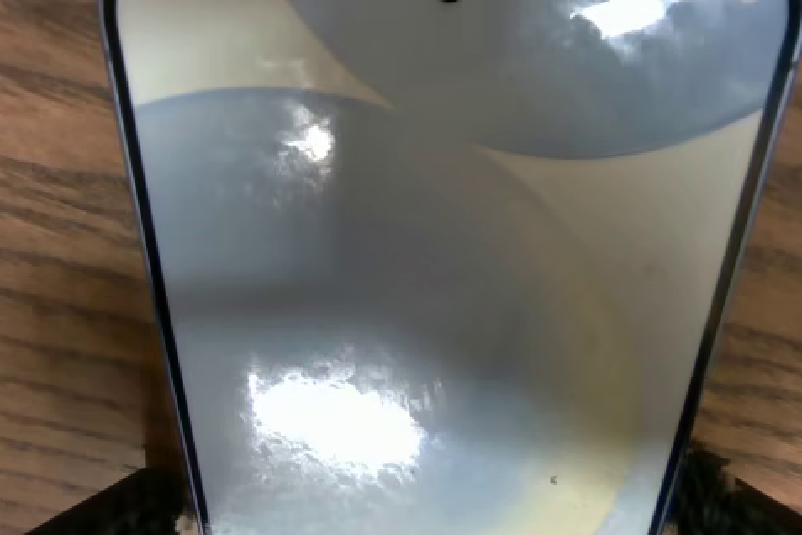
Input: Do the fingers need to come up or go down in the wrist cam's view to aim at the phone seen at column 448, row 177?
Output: Up
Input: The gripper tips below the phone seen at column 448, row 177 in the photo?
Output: Yes
